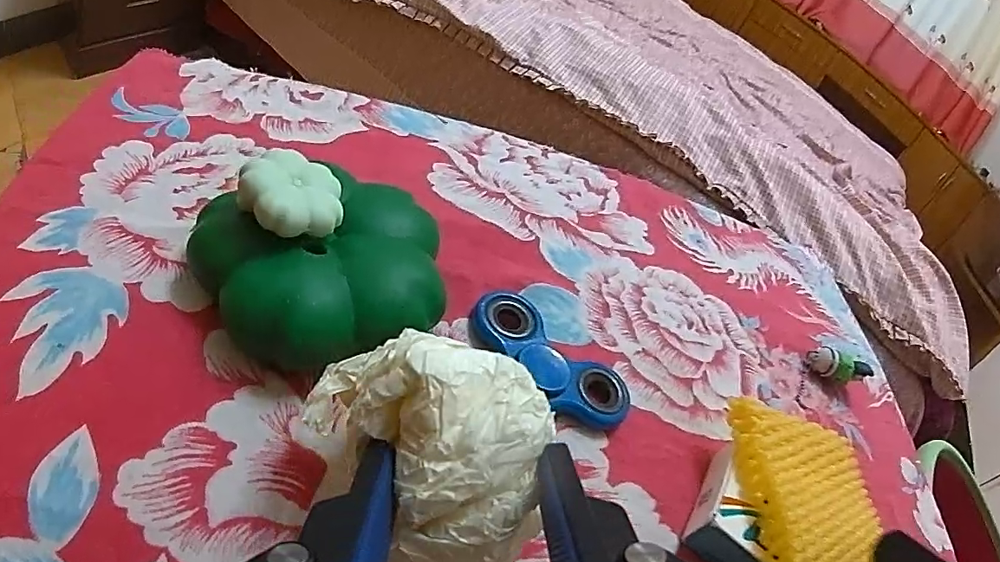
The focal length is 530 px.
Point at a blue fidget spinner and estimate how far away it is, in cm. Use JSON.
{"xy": [584, 390], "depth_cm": 19.9}
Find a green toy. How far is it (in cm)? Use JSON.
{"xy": [305, 300], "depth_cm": 15.7}
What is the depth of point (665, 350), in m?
0.24
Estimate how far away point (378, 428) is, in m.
0.11
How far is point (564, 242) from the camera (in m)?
0.27
